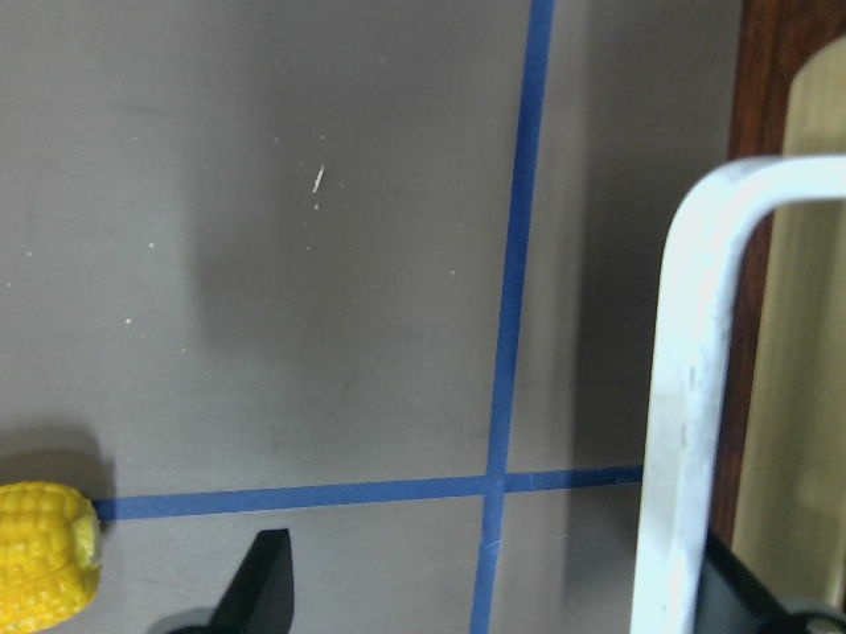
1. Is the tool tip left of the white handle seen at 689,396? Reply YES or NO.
YES.
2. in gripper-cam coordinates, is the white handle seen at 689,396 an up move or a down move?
Up.
